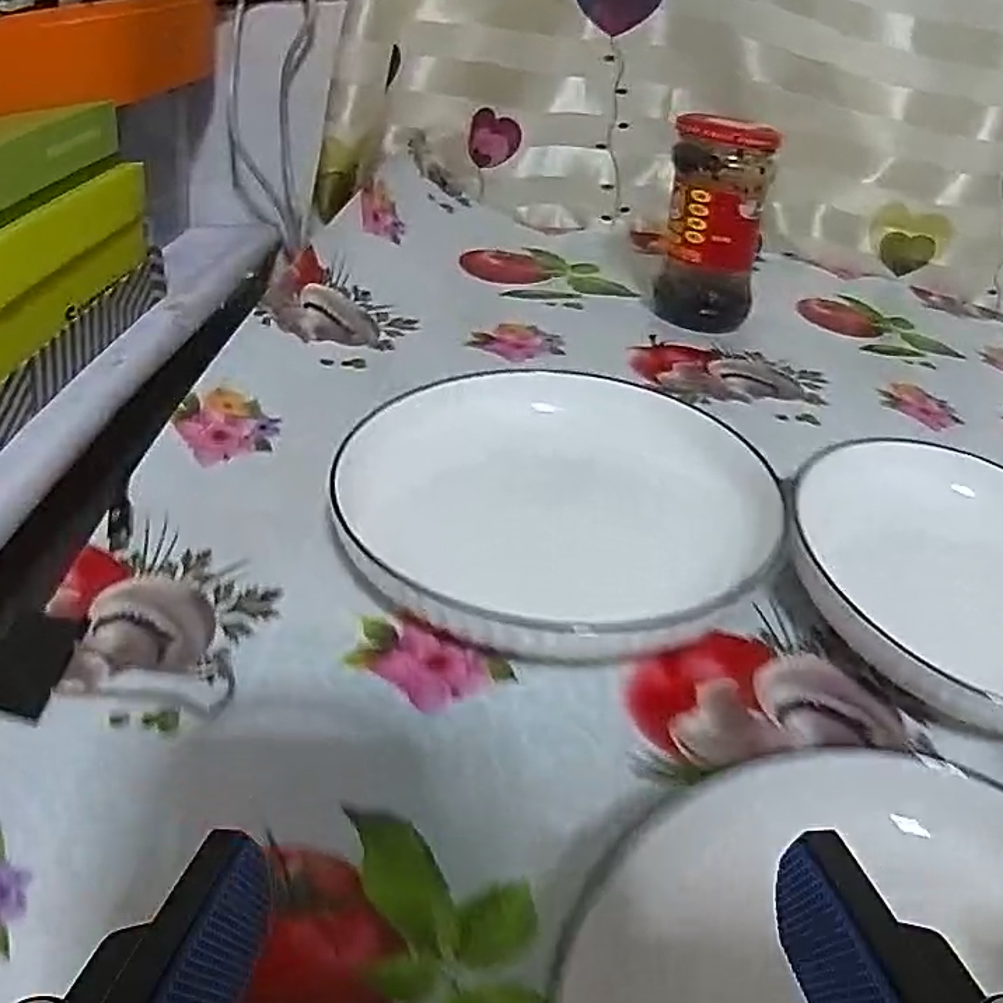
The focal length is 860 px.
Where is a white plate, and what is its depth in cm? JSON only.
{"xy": [540, 512], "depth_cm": 35.9}
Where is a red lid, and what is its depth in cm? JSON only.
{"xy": [703, 126], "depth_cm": 44.3}
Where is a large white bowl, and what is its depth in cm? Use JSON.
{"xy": [992, 600], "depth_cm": 34.0}
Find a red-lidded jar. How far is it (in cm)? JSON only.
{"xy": [703, 290], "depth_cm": 50.5}
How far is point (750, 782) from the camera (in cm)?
22.3
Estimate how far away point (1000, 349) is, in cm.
58.1
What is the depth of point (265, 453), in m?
0.38
